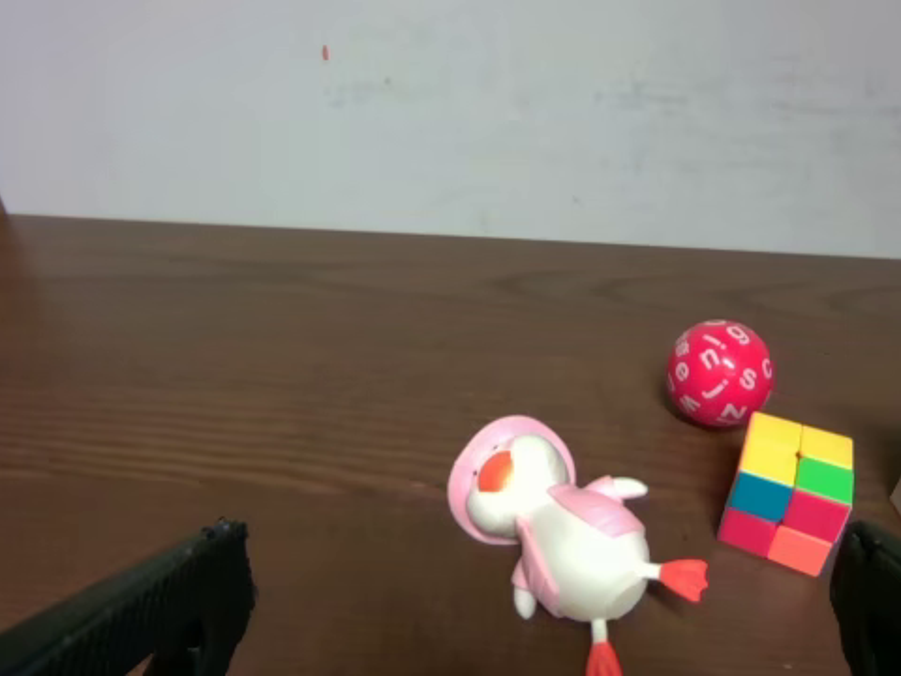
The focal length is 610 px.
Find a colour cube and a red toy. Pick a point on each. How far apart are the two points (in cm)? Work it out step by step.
Colour cube: at (785, 515), depth ≈ 27.8 cm
Red toy: at (719, 367), depth ≈ 34.5 cm
Difference across the image ≈ 6.6 cm
Depth difference = 34.5 - 27.8 = 6.7 cm
Straight-line distance = sqrt(difference across the image^2 + depth difference^2) = sqrt(6.6^2 + 6.7^2) = 9.4 cm
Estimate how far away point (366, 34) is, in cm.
50.7
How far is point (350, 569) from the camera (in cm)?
28.1
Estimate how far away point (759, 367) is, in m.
0.345
